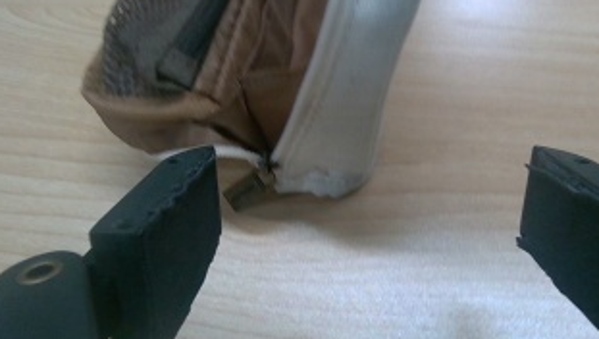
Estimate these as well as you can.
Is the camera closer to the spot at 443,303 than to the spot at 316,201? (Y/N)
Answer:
Y
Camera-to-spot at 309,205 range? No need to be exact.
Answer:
0.17m
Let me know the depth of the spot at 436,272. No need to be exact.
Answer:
0.14m
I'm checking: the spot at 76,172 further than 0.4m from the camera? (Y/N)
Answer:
N
